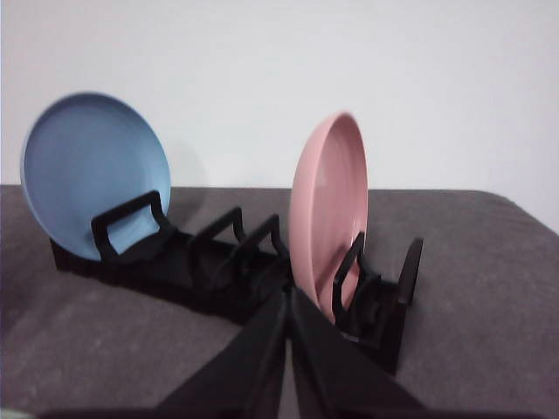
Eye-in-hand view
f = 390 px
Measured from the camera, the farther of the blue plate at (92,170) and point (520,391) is the blue plate at (92,170).
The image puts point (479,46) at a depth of 67 centimeters.
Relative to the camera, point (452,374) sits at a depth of 34 centimeters.
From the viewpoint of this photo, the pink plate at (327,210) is 41 centimeters away.
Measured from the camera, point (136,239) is 50 centimeters away.
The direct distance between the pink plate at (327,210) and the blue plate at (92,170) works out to 29 centimeters.
